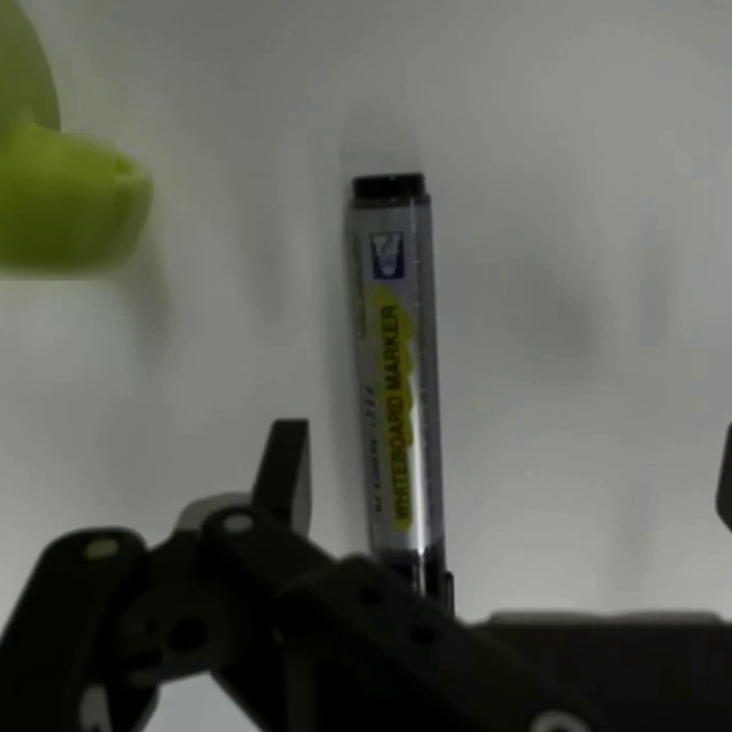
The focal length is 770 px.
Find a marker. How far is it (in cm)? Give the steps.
Pixel: (389, 230)
Edges: (360, 395), (437, 391)
Size in pixels = √((437 - 360)² + (395 - 391)²) = 77 px
Physical size ≈ 1.8 cm
Distance from the camera = focal length · physical size / size in pixels = 770 · 1.8 / 77 = 18.0 cm
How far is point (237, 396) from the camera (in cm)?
19.7
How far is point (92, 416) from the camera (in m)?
0.200
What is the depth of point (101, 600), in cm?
9.7
